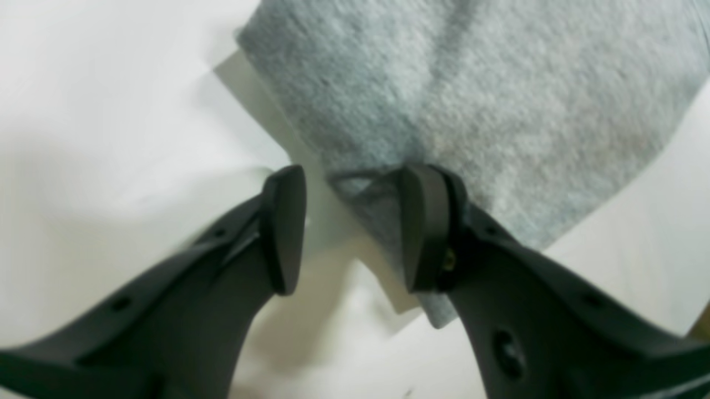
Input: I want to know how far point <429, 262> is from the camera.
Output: Close to 83 millimetres.
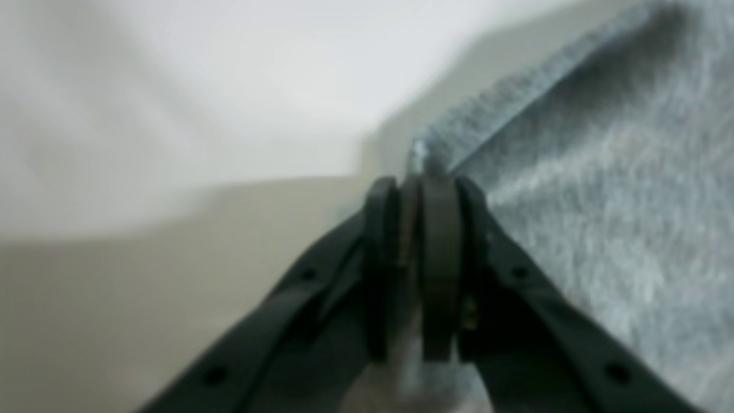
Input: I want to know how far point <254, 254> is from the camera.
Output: Close to 136 millimetres.
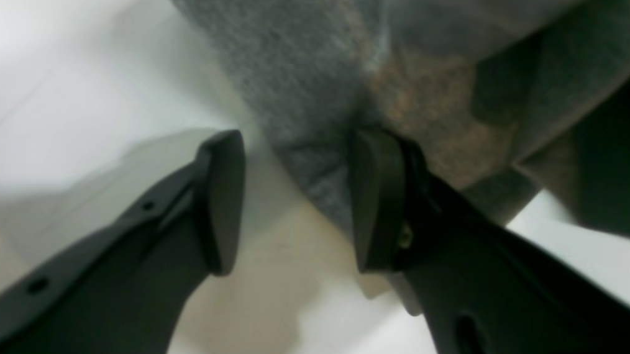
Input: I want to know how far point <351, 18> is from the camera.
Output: Close to 108 millimetres.
